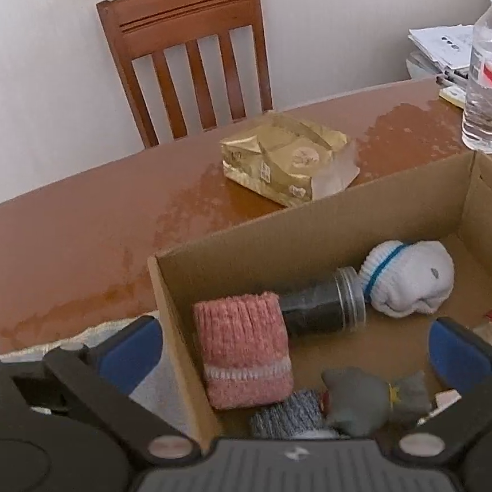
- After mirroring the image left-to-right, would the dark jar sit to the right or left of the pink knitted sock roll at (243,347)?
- left
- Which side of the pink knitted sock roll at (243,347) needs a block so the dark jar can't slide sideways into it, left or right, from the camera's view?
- right
